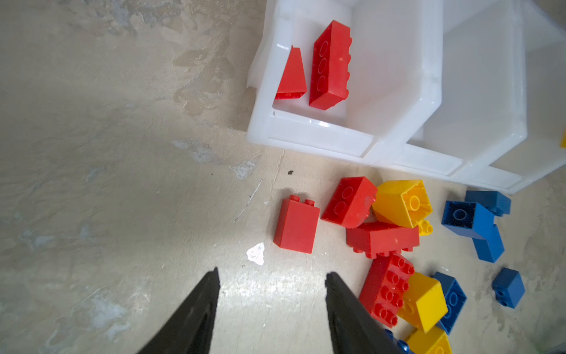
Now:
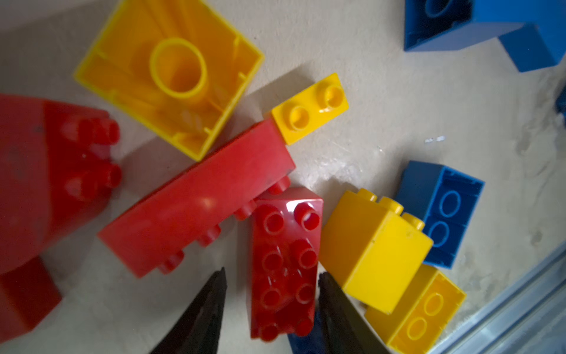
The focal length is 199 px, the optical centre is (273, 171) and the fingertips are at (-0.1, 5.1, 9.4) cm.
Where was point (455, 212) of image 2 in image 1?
[454, 304]
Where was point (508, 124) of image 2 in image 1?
[473, 281]
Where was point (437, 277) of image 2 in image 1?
[443, 336]
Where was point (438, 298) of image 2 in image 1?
[441, 352]
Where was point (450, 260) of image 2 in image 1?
[449, 330]
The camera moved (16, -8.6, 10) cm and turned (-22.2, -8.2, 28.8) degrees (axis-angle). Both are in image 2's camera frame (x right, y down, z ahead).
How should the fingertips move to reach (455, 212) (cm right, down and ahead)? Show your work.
Same point in image 1: (454, 304)
Lens distortion: small, but non-square pixels can throw off triangulation
Depth by eye: about 10.3 cm
Right of the camera = (x - centre x) * depth / focal length = (455 - 273) * 10.3 / 199 = 9.4 cm
Down from the camera = (y - centre y) * depth / focal length = (212 - 171) * 10.3 / 199 = 2.1 cm
From the fingertips = (right, down, depth) - fingertips = (9.4, 2.1, 10.3) - (-0.1, 5.1, 9.4) = (9.5, -3.0, 0.9) cm
Would closing now pinch that exact spot? no
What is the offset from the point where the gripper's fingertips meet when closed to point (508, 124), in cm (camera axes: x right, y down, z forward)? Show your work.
Same point in image 1: (473, 281)
Lens distortion: small, but non-square pixels can throw off triangulation
Depth by eye: about 13.3 cm
Right of the camera: about 15.8 cm
Down from the camera: about -2.9 cm
From the fingertips = (right, down, depth) - fingertips = (15.8, -2.9, 13.3) - (-0.1, 5.1, 9.4) = (15.9, -8.0, 3.9) cm
Would closing now pinch that exact spot? no
